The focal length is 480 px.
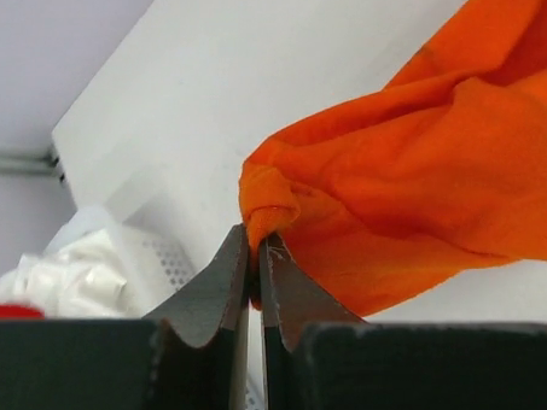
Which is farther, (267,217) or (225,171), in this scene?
(225,171)

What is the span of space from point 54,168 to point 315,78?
463 mm

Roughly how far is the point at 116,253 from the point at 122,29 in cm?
28.8

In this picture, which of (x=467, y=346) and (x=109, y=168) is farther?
(x=109, y=168)

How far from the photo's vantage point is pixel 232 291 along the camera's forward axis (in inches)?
3.64

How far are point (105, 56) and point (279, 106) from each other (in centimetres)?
27.9

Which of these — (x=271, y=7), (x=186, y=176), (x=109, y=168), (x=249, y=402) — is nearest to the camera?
(x=249, y=402)

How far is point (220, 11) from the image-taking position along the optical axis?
1.558ft

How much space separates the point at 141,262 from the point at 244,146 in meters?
0.145

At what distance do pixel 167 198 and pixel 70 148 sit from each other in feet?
0.670

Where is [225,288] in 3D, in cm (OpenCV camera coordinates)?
(-1.0, 1.6, 9.3)

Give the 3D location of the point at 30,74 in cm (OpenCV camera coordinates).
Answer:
(-29.2, -15.7, 55.0)

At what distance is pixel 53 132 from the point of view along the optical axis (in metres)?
0.658

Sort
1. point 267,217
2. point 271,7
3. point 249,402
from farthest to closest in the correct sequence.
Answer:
point 271,7 > point 267,217 > point 249,402

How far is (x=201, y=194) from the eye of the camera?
492 mm

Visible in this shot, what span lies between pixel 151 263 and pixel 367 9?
0.291 m

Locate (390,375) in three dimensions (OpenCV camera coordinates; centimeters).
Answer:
(0.8, 1.1, 3.2)

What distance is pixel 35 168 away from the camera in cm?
67.6

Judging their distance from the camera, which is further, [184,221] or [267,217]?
[184,221]

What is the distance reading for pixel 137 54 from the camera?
0.551m

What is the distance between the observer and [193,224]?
0.498m

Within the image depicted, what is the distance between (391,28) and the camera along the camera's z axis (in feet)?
1.221

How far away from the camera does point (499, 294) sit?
0.331 metres
